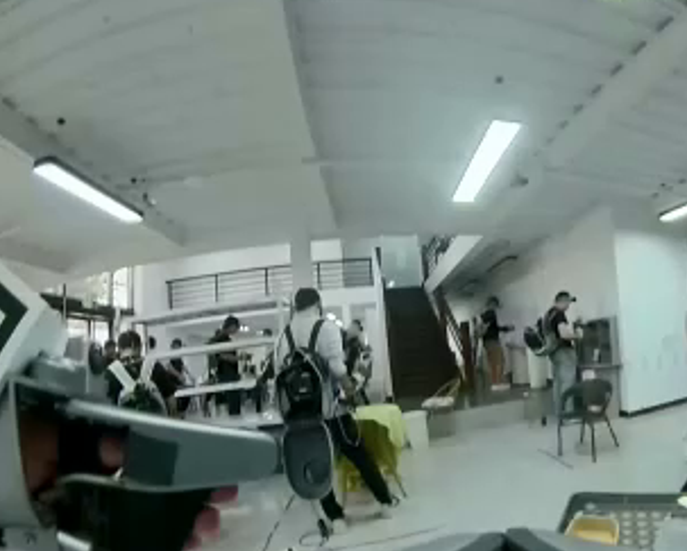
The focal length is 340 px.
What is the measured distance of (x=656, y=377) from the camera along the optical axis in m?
2.748

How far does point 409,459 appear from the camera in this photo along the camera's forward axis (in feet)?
10.545

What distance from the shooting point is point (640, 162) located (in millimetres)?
2628

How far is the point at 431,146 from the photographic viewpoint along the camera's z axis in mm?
3004

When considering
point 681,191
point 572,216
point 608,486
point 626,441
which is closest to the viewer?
point 608,486

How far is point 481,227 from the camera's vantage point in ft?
14.371

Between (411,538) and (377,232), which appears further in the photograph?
(377,232)

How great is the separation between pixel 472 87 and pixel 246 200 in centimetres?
254.8

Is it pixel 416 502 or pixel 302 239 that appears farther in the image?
pixel 302 239

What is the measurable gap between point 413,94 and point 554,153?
4.400 feet

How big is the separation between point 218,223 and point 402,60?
9.955 feet

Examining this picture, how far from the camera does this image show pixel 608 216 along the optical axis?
3371 millimetres

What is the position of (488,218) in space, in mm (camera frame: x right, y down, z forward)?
(1807, -806, 4277)

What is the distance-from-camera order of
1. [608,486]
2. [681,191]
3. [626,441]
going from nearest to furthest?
[608,486] → [626,441] → [681,191]

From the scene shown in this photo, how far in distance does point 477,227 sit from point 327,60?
9.865 ft

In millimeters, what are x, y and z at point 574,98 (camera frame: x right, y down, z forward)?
(1523, -1423, 2101)

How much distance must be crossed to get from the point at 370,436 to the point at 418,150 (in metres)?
2.461

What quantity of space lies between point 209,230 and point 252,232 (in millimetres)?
535

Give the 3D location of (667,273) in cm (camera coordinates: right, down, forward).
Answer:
(391.5, -26.9, 303.7)

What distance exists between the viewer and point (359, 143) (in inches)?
119.93

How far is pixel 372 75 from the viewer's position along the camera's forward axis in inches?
88.97

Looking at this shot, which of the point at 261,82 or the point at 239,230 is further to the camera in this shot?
the point at 239,230

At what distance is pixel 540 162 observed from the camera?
2.892 m
